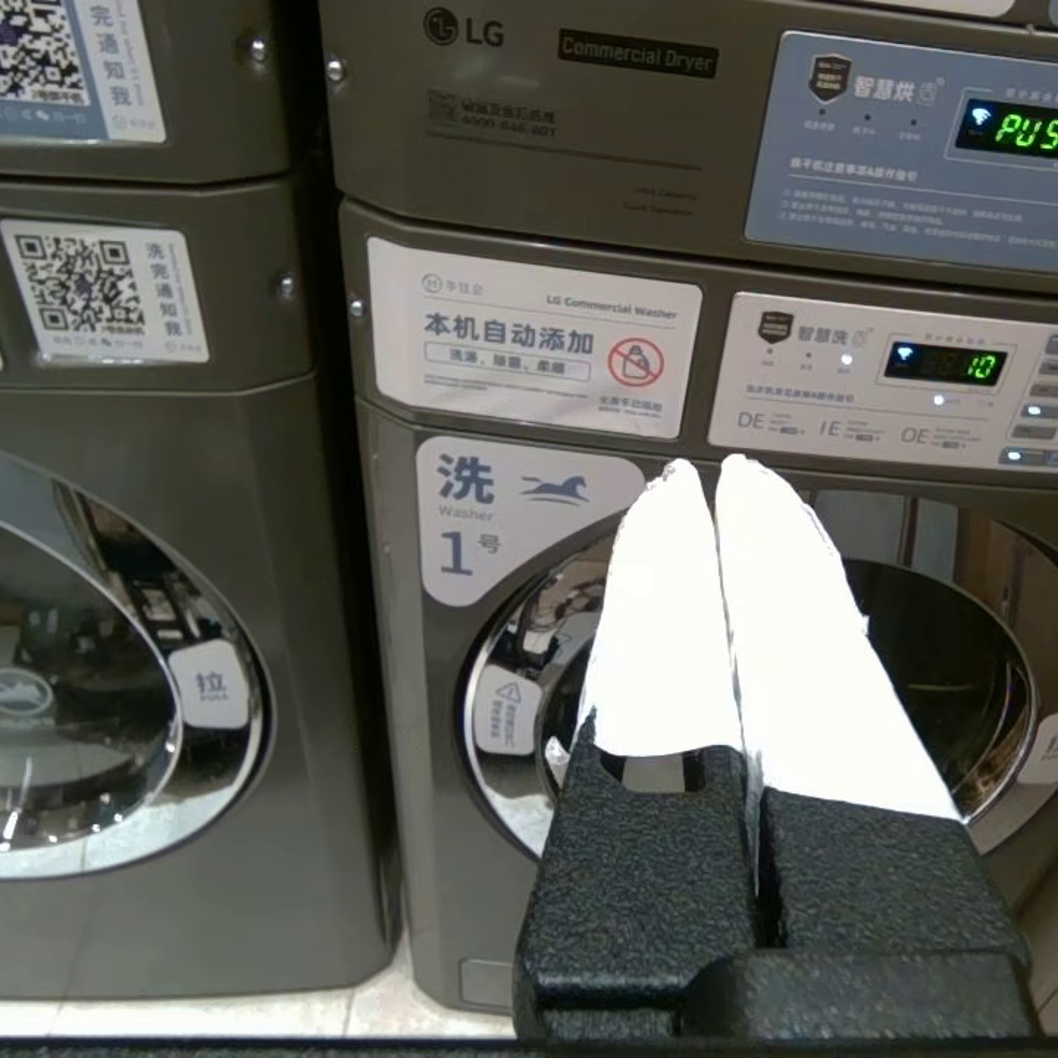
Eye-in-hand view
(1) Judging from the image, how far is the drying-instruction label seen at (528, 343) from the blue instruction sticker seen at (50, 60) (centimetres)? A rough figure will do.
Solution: 27
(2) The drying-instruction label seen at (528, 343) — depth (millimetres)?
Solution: 560
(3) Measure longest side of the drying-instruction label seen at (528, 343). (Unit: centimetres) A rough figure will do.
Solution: 19
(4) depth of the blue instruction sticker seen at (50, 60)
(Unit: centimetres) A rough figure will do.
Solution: 47
